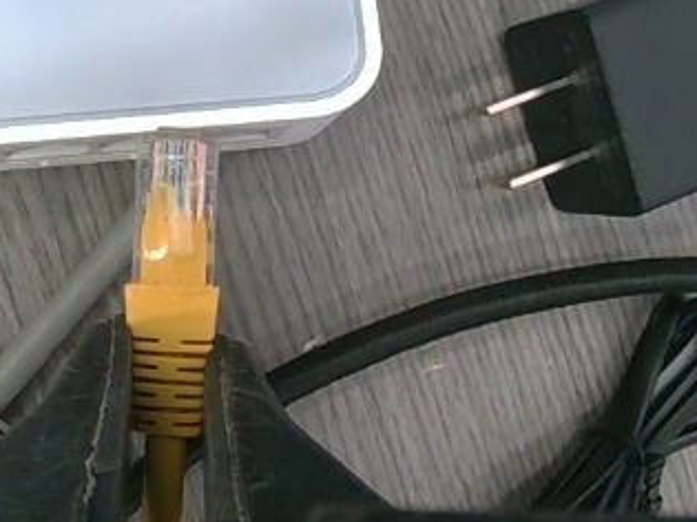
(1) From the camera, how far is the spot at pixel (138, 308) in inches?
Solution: Close to 5 inches.
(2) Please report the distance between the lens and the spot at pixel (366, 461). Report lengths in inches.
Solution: 7 inches or so.
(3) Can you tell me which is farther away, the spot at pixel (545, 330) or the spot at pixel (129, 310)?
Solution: The spot at pixel (545, 330) is more distant.
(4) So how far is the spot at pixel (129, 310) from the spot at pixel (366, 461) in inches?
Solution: Just about 2 inches.
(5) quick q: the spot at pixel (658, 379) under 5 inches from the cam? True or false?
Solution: False
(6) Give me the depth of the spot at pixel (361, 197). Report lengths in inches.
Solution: I'd say 7 inches.
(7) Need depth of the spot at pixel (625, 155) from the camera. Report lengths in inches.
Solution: Estimated at 6 inches.
